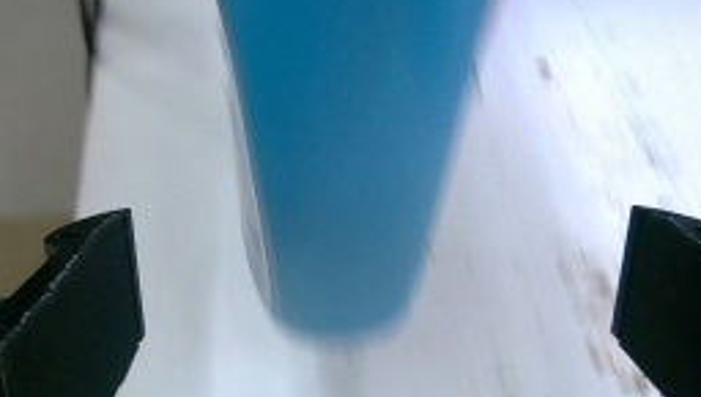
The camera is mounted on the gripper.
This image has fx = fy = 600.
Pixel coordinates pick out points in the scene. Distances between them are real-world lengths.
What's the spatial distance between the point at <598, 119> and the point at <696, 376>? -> ~10.8 inches
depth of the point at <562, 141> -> ~12.7 inches
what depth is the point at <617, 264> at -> ~11.1 inches
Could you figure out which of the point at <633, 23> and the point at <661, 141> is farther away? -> the point at <633, 23>
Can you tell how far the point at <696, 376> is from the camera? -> ~3.2 inches
